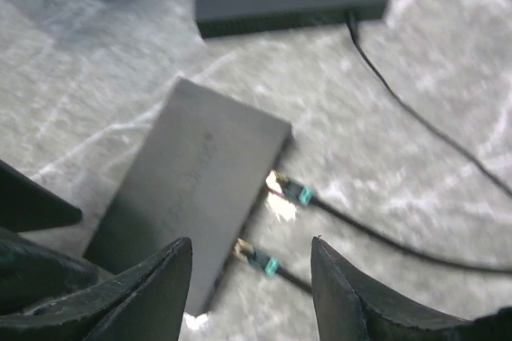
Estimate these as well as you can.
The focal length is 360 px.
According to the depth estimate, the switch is 26.5 cm from the camera.
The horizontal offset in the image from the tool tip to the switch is 4.8 cm to the left.
